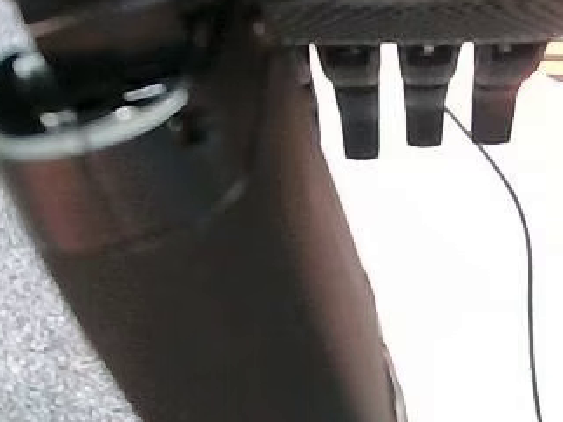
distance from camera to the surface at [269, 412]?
7.8 centimetres, roughly.
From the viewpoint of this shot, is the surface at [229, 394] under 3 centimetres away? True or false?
false
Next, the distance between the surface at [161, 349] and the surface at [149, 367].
About 0.3 centimetres apart.
